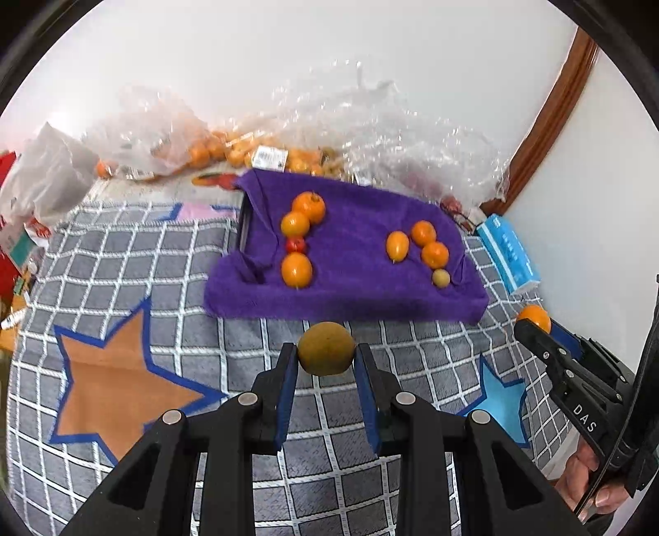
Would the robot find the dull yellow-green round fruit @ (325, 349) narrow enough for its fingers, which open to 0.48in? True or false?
false
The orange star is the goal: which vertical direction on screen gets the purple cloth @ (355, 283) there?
down
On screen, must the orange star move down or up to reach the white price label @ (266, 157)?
up
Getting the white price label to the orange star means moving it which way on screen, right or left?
left
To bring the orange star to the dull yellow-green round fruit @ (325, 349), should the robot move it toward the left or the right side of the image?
right
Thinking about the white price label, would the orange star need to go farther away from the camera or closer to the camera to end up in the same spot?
farther
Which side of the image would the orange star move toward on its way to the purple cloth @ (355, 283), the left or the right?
right
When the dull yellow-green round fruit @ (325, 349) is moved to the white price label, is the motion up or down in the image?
up
